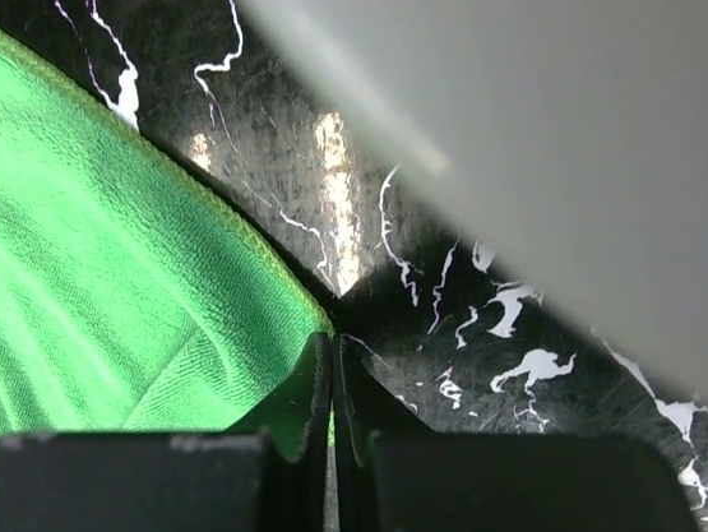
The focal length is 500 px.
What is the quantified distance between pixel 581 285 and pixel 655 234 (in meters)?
0.02

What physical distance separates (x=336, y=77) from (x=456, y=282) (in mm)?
59

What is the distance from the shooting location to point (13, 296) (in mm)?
191

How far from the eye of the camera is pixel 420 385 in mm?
149

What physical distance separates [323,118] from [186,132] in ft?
0.14

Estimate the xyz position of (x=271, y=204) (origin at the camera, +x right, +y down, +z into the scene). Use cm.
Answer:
(-2.4, -1.7, 14.2)

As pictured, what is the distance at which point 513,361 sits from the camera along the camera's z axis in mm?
134

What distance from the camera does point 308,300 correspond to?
14.7 cm

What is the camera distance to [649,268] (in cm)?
11.3

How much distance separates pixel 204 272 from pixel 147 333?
0.147 feet

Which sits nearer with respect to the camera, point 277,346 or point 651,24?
point 651,24

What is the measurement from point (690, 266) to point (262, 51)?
11.1 centimetres

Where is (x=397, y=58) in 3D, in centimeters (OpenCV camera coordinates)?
(1.0, -4.7, 11.4)

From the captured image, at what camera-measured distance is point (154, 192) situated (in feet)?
0.47

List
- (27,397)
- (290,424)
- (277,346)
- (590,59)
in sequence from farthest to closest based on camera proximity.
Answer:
(27,397)
(277,346)
(590,59)
(290,424)

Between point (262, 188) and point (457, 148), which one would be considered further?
point (262, 188)

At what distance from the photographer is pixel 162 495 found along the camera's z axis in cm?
3.1

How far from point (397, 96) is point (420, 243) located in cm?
3.7

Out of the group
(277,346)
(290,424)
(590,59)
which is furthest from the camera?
(277,346)

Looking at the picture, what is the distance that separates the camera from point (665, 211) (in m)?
0.11

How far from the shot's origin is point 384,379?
0.15 meters

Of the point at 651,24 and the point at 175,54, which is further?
the point at 175,54

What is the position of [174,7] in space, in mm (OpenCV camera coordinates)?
(-46, -67, 128)
